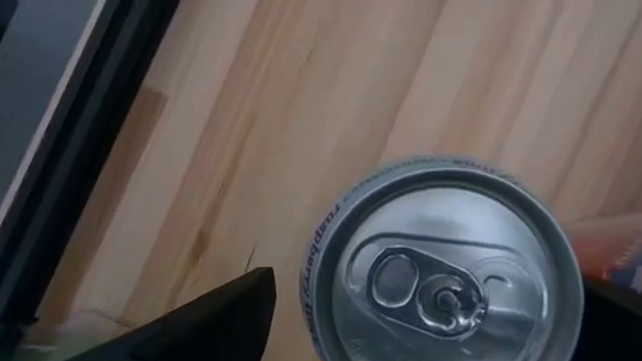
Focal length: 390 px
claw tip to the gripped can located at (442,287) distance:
3.4 cm
